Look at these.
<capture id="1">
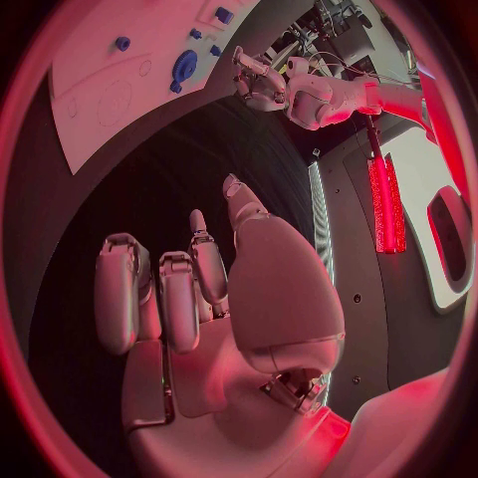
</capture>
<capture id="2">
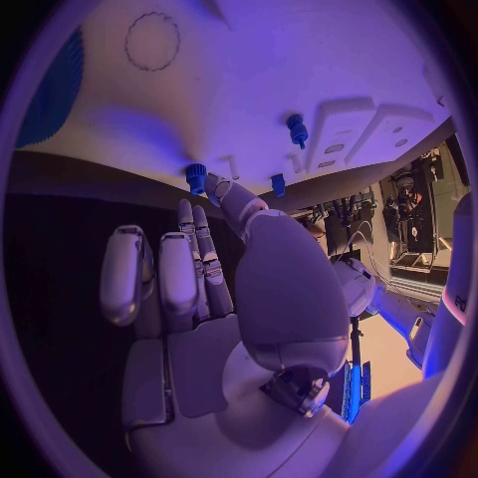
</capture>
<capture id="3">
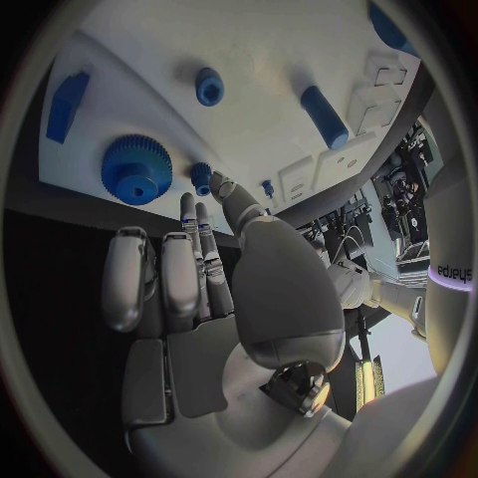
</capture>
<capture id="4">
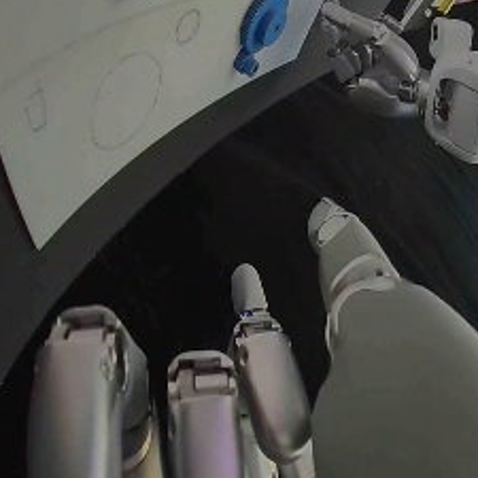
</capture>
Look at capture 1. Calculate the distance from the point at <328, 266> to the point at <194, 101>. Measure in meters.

1.60 m

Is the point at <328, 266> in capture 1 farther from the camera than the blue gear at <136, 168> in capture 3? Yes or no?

yes

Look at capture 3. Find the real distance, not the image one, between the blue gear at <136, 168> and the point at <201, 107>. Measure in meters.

0.06 m

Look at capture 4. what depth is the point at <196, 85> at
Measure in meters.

0.27 m

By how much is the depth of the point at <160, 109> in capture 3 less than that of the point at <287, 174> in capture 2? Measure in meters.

0.13 m

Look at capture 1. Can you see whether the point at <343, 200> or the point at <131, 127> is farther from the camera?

the point at <343, 200>

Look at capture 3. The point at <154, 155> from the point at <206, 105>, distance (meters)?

0.05 m

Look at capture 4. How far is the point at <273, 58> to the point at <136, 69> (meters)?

0.23 m

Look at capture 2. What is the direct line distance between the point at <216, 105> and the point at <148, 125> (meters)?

0.04 m

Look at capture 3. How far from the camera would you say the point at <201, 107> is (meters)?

0.07 m

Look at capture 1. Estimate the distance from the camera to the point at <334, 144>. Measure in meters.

1.95 m

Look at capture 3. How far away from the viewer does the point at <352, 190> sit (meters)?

0.38 m

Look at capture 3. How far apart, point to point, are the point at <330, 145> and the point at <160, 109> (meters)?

0.11 m

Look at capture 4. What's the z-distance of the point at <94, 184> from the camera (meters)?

0.23 m

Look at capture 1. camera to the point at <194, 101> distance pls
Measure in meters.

0.35 m

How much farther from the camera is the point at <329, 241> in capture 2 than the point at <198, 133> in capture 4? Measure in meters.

0.79 m

